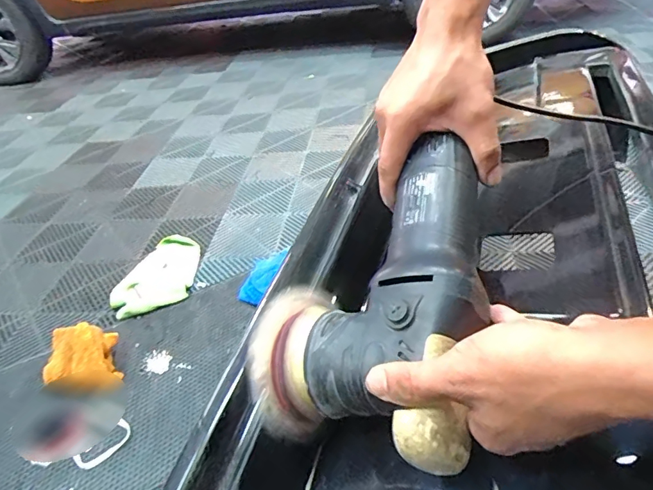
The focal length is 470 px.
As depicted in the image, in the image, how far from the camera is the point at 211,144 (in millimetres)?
1703

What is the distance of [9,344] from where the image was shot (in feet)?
3.564

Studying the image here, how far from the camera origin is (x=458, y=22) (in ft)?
1.152

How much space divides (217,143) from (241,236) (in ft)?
1.873

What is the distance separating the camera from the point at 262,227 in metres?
1.295

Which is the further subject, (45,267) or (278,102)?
(278,102)

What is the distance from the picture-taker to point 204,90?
2080 millimetres

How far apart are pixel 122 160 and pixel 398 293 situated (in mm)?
1626

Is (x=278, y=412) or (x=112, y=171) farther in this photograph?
(x=112, y=171)

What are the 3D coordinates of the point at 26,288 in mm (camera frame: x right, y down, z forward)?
(-767, 112, 1211)

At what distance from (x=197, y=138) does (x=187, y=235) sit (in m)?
0.601

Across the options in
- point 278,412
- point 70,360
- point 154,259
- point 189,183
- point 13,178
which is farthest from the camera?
point 13,178

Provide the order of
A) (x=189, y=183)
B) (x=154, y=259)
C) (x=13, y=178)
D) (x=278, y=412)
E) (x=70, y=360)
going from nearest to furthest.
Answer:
1. (x=278, y=412)
2. (x=70, y=360)
3. (x=154, y=259)
4. (x=189, y=183)
5. (x=13, y=178)

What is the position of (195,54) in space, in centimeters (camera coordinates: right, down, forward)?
(-68.7, -100.1, 249.1)

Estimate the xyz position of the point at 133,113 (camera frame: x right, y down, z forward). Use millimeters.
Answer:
(-805, -551, 1977)

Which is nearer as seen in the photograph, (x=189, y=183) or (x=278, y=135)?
(x=189, y=183)

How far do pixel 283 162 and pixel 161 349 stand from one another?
0.786 metres

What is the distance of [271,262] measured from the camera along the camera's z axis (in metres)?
1.156

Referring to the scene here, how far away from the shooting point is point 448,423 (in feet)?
0.853

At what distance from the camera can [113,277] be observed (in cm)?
121.8

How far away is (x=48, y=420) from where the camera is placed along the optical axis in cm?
91.0

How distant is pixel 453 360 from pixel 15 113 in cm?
242.9

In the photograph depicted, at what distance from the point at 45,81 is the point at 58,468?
2.197 meters
